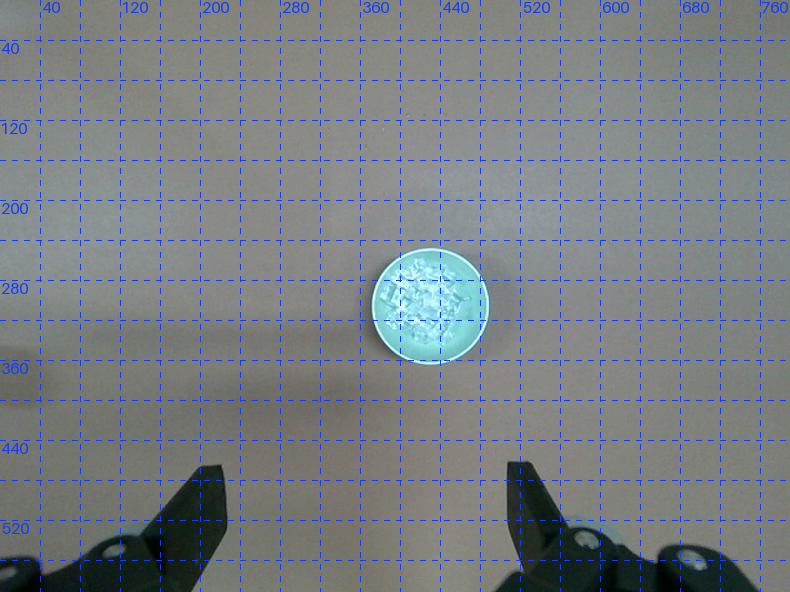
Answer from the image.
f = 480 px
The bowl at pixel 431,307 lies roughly 42 cm from the fingertips.
